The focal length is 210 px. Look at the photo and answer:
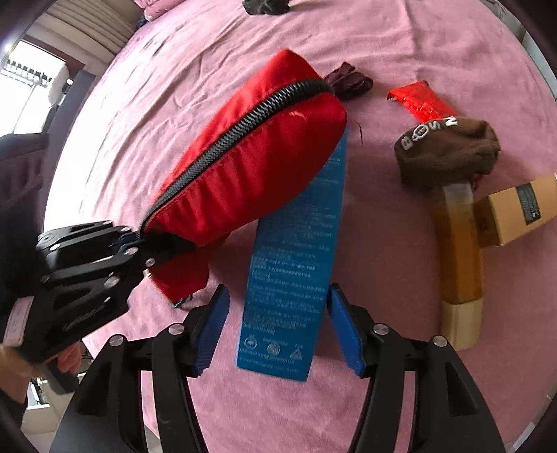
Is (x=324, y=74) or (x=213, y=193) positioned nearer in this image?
(x=213, y=193)

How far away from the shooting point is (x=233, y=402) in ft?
0.538

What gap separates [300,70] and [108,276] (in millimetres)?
132

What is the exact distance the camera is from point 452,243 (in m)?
0.105

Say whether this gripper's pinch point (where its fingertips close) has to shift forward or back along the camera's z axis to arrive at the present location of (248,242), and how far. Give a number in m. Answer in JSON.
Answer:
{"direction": "forward", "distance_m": 0.050}

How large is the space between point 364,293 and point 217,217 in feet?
0.373

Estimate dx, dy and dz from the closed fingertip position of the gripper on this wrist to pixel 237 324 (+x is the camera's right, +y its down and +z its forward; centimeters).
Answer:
(-3.5, 4.2, 4.3)

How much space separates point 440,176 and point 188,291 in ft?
0.640

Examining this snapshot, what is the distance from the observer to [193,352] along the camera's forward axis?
6.8 centimetres

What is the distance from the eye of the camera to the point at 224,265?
0.185 metres

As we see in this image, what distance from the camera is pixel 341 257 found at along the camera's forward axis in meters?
0.151

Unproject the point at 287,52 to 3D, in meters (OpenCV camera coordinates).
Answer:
(0.004, -0.076, 0.065)

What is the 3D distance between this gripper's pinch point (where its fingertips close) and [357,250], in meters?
0.064

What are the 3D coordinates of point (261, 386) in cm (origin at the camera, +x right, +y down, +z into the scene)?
(-1.4, 13.7, 15.6)

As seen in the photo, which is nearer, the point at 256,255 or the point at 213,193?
the point at 213,193

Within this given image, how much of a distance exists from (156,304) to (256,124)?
0.756 feet

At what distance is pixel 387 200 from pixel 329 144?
9.5 centimetres

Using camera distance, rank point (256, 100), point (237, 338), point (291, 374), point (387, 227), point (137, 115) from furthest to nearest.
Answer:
1. point (137, 115)
2. point (237, 338)
3. point (387, 227)
4. point (291, 374)
5. point (256, 100)

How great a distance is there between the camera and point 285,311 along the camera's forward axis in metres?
0.112

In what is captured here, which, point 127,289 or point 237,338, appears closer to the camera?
point 127,289

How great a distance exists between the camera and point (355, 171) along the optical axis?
0.506 ft

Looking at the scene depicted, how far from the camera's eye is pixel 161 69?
1.026 ft

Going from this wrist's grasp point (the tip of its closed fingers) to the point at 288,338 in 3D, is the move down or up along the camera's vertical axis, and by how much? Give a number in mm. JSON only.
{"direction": "down", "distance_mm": 22}

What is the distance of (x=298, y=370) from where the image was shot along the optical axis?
0.105m

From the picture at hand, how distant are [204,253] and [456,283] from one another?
6.85 inches

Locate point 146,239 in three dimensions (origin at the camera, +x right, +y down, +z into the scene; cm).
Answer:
(-8.1, 0.3, 11.5)

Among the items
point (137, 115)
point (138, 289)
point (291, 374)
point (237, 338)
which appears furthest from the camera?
point (137, 115)
